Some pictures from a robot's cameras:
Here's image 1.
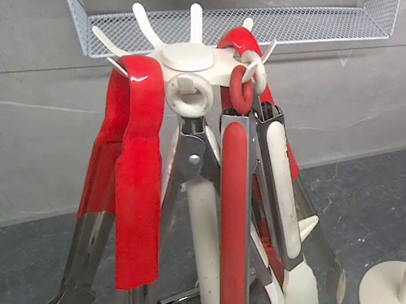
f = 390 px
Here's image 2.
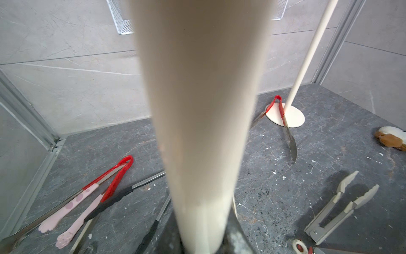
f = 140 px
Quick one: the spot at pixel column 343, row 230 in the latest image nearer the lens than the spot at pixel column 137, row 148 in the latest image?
yep

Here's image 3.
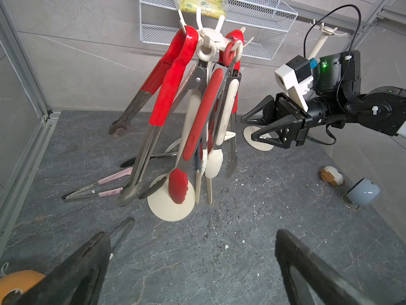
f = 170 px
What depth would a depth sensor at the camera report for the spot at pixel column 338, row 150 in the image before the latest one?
about 424 mm

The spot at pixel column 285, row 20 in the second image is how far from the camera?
about 525 mm

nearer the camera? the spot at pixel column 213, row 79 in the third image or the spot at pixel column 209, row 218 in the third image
the spot at pixel column 213, row 79 in the third image

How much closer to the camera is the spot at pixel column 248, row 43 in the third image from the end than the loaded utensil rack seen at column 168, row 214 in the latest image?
209 mm

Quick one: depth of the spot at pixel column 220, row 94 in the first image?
about 250 mm

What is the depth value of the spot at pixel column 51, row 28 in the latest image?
about 451 mm

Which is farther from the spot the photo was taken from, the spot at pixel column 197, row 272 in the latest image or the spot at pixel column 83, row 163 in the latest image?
the spot at pixel column 83, row 163 in the latest image

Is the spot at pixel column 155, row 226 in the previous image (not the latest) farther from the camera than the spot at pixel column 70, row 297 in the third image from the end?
nope

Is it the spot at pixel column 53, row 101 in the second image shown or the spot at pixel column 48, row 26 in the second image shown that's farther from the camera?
the spot at pixel column 53, row 101 in the second image shown

